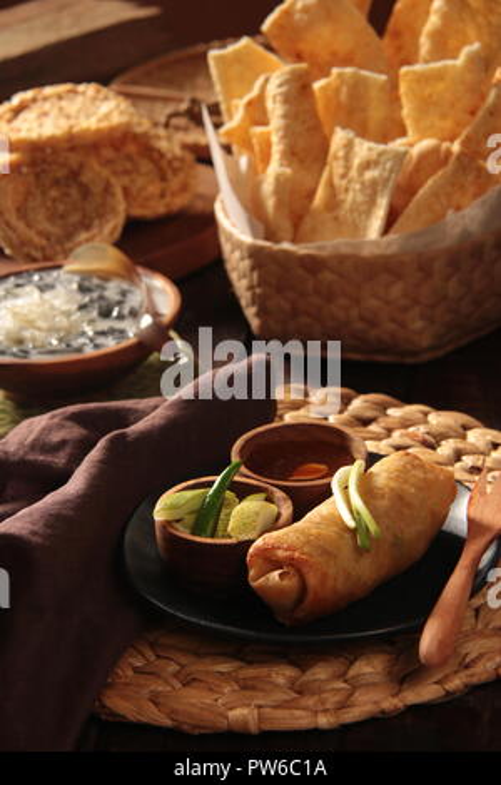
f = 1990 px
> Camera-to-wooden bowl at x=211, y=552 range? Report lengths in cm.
100.4
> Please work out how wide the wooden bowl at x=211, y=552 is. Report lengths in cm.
6.8
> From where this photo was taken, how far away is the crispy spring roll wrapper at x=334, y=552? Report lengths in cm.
99.4
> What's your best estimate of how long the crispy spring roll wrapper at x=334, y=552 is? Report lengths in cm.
11.3
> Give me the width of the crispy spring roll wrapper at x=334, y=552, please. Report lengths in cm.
4.9
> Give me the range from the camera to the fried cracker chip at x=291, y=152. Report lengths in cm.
141.8
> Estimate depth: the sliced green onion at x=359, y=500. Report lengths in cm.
102.2
